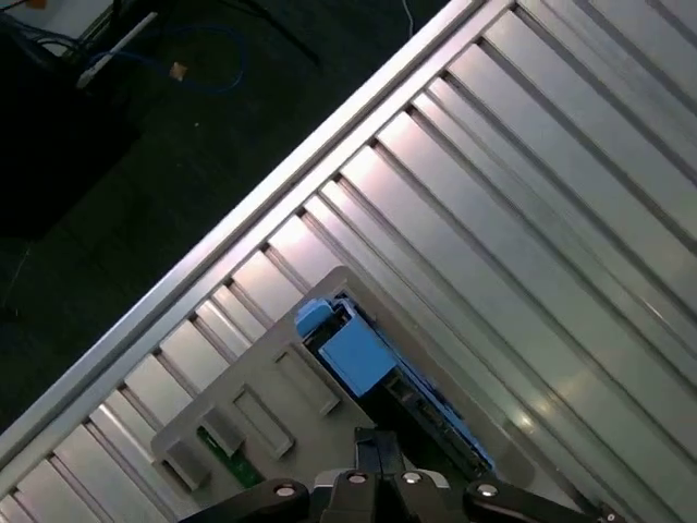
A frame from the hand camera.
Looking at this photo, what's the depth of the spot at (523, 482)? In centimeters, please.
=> 32.1
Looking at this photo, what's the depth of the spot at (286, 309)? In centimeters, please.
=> 33.7
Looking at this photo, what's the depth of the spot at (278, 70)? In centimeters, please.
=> 118.0
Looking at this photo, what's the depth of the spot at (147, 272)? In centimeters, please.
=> 115.3
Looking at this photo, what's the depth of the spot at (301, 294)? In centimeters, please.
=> 33.6
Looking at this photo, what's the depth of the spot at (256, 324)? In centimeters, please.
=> 33.7
